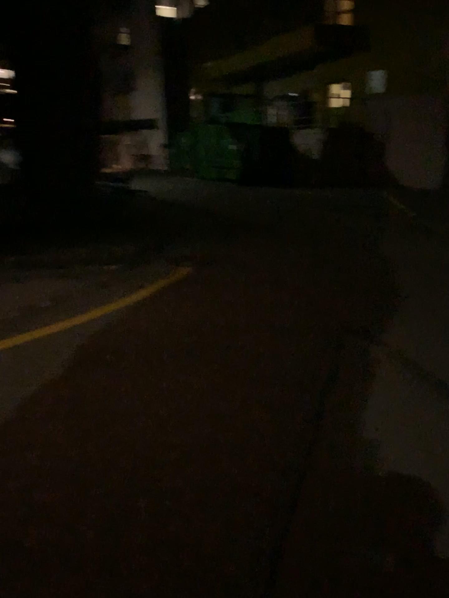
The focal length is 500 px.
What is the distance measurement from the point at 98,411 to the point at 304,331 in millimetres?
1929

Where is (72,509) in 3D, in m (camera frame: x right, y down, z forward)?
(-0.64, 0.92, 2.12)

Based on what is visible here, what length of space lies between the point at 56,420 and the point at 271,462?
1218 millimetres

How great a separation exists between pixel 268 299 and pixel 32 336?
88.2 inches

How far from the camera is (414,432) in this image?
2.74 meters

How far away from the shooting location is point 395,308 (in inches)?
187

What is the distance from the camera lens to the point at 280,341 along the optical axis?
398cm

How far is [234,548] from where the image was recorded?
1.93m

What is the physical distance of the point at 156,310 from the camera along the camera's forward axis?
4672mm

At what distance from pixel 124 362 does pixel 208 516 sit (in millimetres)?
1674

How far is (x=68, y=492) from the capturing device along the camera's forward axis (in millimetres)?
2213

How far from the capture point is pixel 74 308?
4.65 meters

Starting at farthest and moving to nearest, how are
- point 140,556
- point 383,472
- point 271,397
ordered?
point 271,397 → point 383,472 → point 140,556

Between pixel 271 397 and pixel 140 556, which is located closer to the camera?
pixel 140 556

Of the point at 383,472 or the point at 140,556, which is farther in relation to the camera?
the point at 383,472

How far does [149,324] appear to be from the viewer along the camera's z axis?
432cm

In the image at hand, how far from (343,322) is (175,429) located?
2.17 meters

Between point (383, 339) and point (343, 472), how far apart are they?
1865 millimetres

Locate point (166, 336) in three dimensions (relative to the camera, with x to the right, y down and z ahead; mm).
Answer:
(-469, 359, 4066)

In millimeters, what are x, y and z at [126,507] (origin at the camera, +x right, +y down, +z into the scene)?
(-417, 921, 2139)

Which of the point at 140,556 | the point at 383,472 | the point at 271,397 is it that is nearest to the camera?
the point at 140,556

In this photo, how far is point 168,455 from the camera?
8.23 feet
